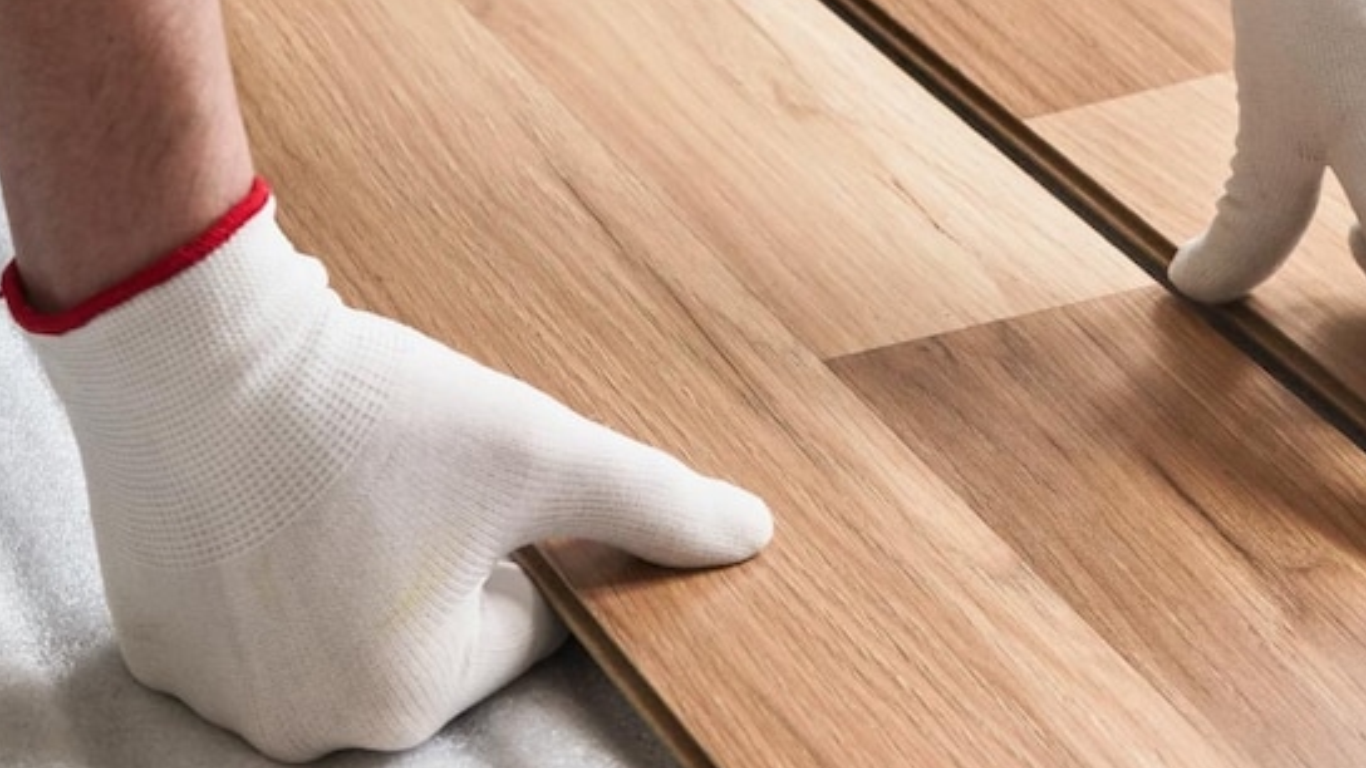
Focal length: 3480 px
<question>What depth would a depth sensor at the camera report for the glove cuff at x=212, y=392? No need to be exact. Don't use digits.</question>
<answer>seven hundred fifty millimetres</answer>
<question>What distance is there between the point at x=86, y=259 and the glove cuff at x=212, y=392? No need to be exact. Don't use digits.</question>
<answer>thirty-nine millimetres</answer>
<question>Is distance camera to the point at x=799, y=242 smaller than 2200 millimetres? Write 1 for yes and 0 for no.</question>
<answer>1</answer>
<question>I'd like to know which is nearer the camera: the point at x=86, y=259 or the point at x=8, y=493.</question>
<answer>the point at x=86, y=259</answer>
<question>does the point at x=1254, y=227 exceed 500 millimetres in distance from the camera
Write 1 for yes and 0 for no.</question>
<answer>1</answer>
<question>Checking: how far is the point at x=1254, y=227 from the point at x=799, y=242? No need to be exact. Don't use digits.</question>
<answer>one hundred twenty-nine millimetres</answer>
